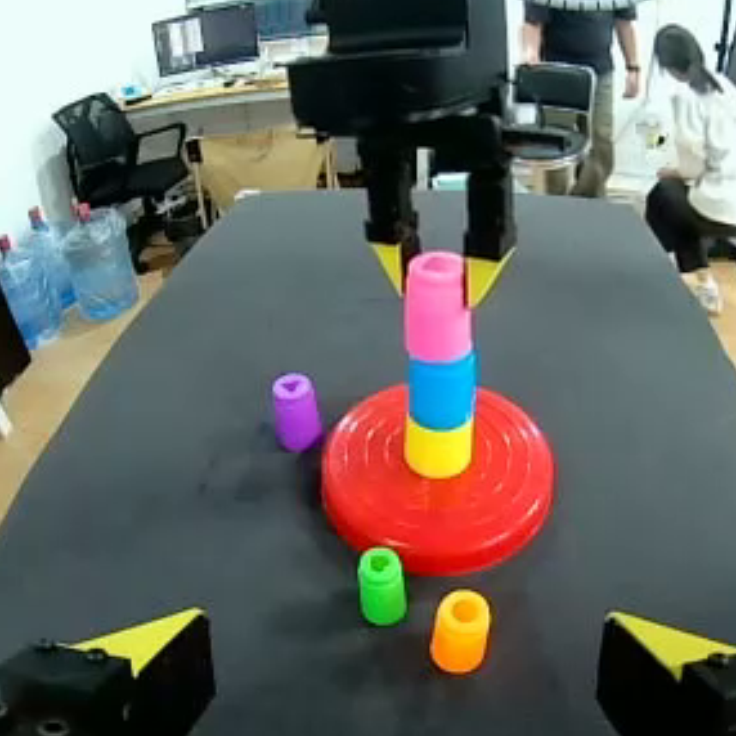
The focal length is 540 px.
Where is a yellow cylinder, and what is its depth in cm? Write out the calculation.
Pixel: (438, 451)
Edges: (405, 447), (472, 447)
Size in pixels = 472 − 405 = 67 px
Physical size ≈ 4.5 cm
Distance = focal length × physical size ÷ size in pixels = 540 × 4.5 ÷ 67 = 36.3 cm
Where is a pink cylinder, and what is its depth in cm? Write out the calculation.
Pixel: (433, 307)
Edges: (438, 253), (438, 361)
Size in pixels = 361 − 253 = 108 px
Physical size ≈ 6.2 cm
Distance = focal length × physical size ÷ size in pixels = 540 × 6.2 ÷ 108 = 31.0 cm
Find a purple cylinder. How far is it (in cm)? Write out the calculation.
Pixel: (294, 392)
Edges: (293, 373), (300, 450)
Size in pixels = √((300 − 293)² + (450 − 373)²) = 77 px
Physical size ≈ 6.1 cm
Distance = focal length × physical size ÷ size in pixels = 540 × 6.1 ÷ 77 = 42.8 cm
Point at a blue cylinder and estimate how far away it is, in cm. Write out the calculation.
Pixel: (438, 387)
Edges: (410, 391), (474, 391)
Size in pixels = 474 − 410 = 64 px
Physical size ≈ 4.0 cm
Distance = focal length × physical size ÷ size in pixels = 540 × 4.0 ÷ 64 = 33.8 cm
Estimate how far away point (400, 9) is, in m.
0.178
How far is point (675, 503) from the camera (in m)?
0.379
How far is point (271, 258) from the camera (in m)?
0.683
